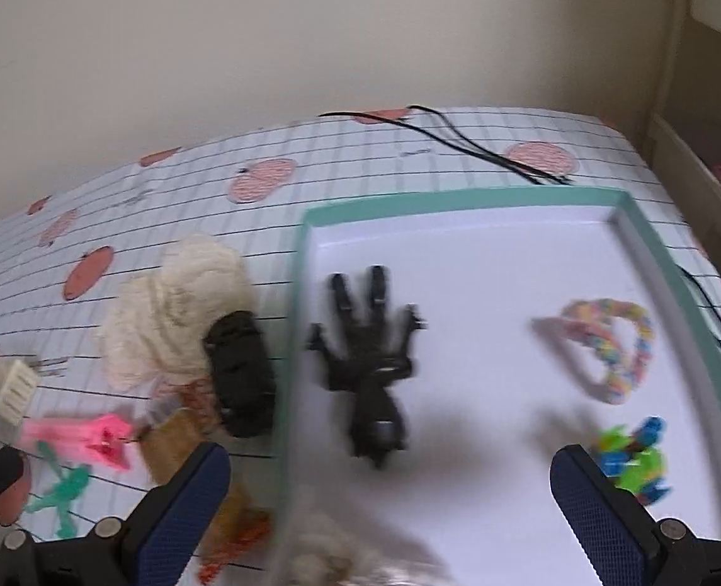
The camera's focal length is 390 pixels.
what depth is the teal tray at <292, 342> at
Report lengths in millimetres.
Approximately 195mm
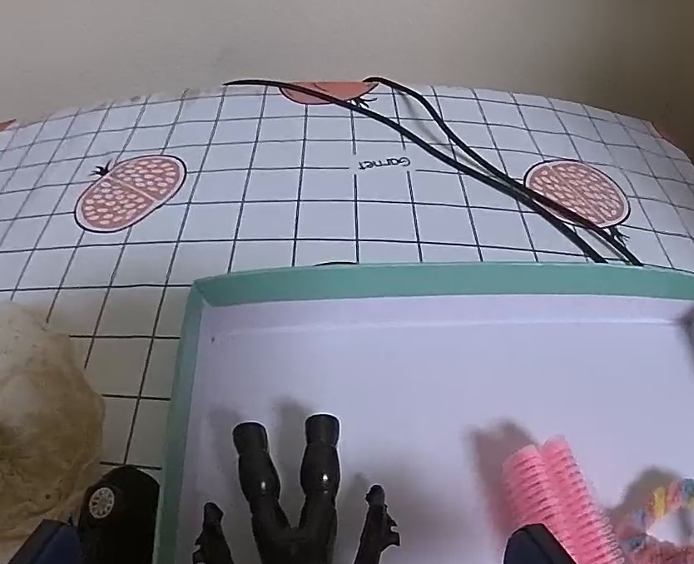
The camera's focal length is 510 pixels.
what depth is the green-rimmed tray at <446, 276> at
Report lengths in millimetres.
Approximately 195mm
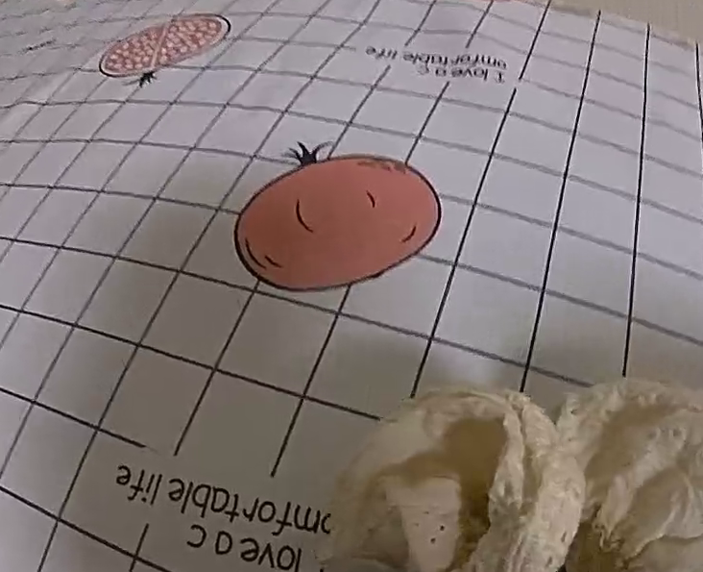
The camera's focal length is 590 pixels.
what depth is the tablecloth at <87, 243> at
Report lengths in millimetres.
Approximately 211mm
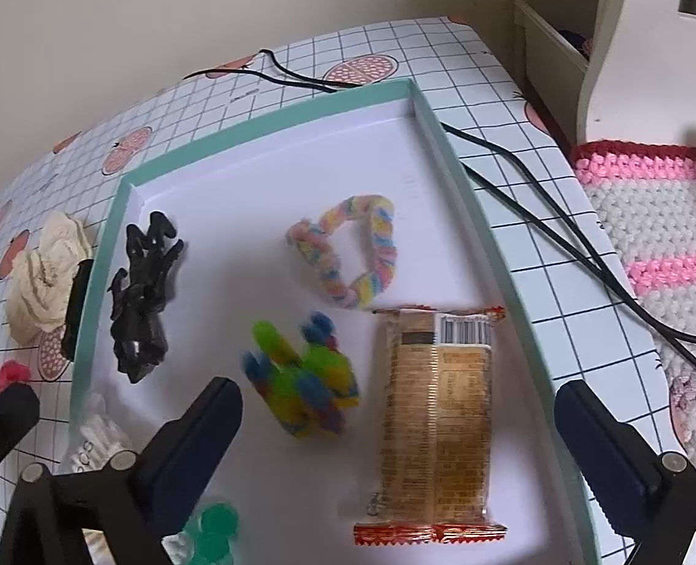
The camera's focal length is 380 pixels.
what depth is the snack bar at <438, 415> at
Report lengths in millimetres.
Approximately 126mm
